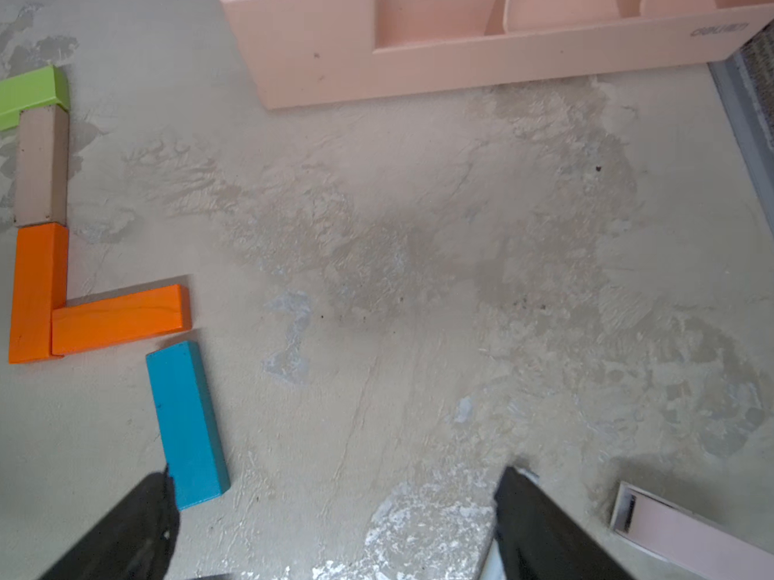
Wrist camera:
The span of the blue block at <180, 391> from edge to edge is 3.3 cm.
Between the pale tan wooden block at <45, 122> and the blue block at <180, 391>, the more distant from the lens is the pale tan wooden block.
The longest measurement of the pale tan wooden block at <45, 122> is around 9.0 cm.
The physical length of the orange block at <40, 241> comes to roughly 9.0 cm.
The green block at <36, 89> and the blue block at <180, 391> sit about 25.2 cm from each other.
